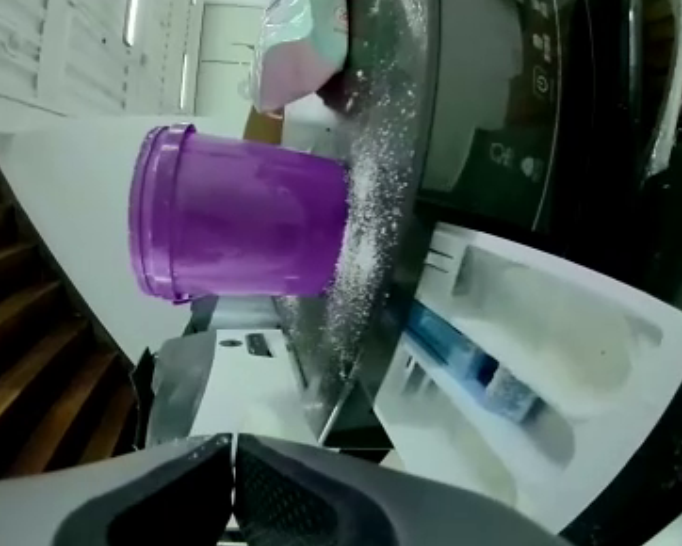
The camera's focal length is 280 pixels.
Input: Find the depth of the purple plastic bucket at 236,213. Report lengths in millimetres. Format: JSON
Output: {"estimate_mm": 197}
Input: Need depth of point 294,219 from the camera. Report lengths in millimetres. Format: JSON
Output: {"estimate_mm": 217}
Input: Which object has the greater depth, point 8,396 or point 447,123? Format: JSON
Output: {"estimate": "point 8,396"}
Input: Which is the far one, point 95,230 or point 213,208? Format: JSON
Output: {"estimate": "point 95,230"}
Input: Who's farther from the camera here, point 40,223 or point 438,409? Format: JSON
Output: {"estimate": "point 40,223"}
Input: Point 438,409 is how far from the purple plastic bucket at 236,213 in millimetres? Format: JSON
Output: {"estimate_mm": 224}
